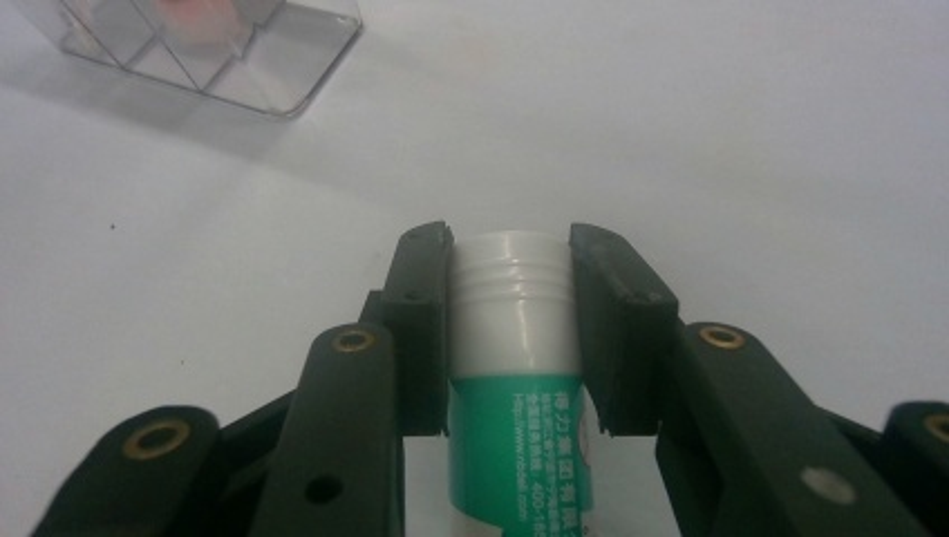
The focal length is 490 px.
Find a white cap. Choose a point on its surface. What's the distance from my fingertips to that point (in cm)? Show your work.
Where the fingertips would meet: at (512, 296), depth ≈ 11.2 cm
White cap: at (511, 307), depth ≈ 9.1 cm
Forward = object depth - fingertip depth = 9.1 - 11.2 = -2.1 cm
Right of the fingertips ≈ -0.2 cm
Down from the fingertips ≈ 0.1 cm
Total distance = √(forward² + right² + down²) = √((-2.1)² + (-0.2)² + 0.1²) = 2.1 cm
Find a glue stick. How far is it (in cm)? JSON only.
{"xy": [522, 497], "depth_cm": 8.1}
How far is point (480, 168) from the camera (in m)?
0.166
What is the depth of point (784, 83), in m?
0.173
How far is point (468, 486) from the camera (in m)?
0.085
